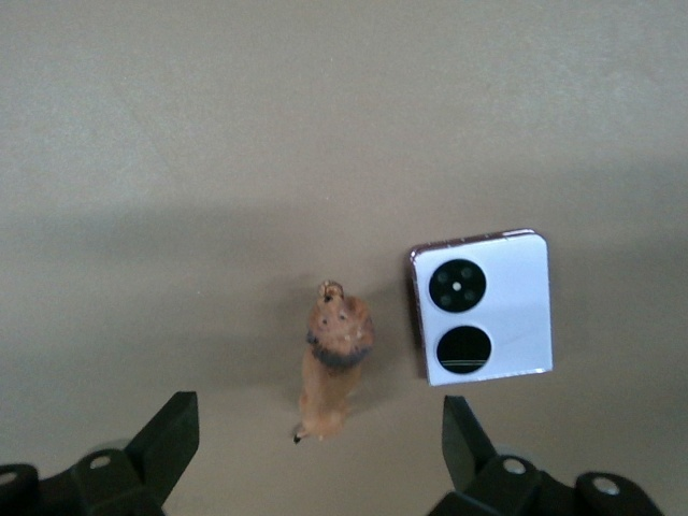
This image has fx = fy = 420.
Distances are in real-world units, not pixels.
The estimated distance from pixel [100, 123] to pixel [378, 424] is two hundred forty-six millimetres.
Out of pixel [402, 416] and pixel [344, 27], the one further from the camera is pixel [402, 416].
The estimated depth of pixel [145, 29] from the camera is two hundred eighteen millimetres.
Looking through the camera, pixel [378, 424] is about two hundred seventy-three millimetres away.
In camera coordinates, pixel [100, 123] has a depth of two hundred thirty-one millimetres.
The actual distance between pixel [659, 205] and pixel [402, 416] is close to one hundred ninety-six millimetres.
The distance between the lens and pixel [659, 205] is two hundred thirty-three millimetres.
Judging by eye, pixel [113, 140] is two hundred thirty-three millimetres from the camera.
